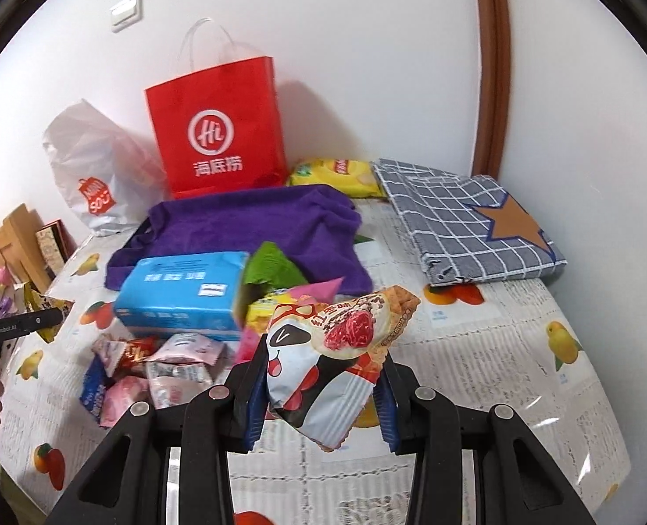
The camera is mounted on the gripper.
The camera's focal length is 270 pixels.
Tell me: the spot at pixel (240,463) or the spot at pixel (150,297), which is nearer the camera? Reply in plain English.
Answer: Going with the spot at pixel (240,463).
The spot at pixel (343,291) or the spot at pixel (405,56): which one is farther away from the camera? Reply in plain English.
Answer: The spot at pixel (405,56), it's more distant.
What's the camera depth reading for the spot at pixel (110,154)? Reply in plain English.
Answer: It's 359 millimetres away.
Estimate depth: the spot at pixel (451,349). Reply in plain English.
Answer: 229 millimetres.
Range to the spot at pixel (532,367)? Reply in plain English.
Answer: That's 195 millimetres.
